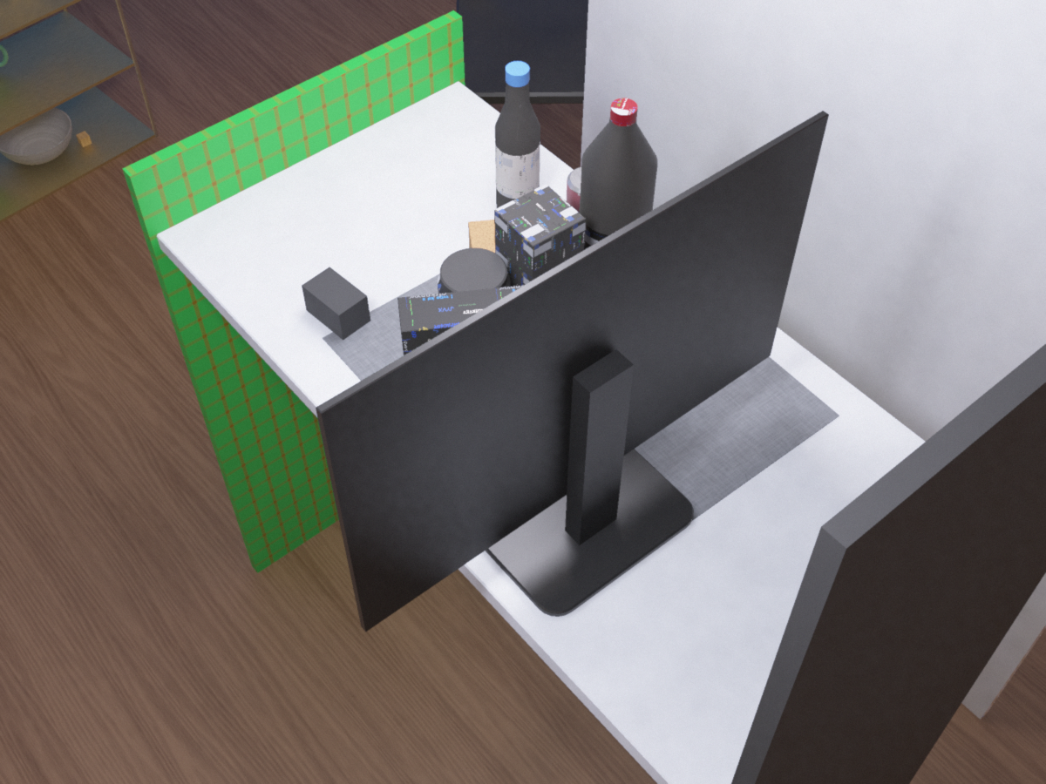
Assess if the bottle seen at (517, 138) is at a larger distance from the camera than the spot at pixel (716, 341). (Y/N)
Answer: Y
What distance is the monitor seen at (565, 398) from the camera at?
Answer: 1.19 metres
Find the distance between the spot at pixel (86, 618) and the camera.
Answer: 2.32 metres
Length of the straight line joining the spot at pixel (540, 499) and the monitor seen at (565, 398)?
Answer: 0.15 metres
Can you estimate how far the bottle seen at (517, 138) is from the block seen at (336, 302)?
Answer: 0.32 metres
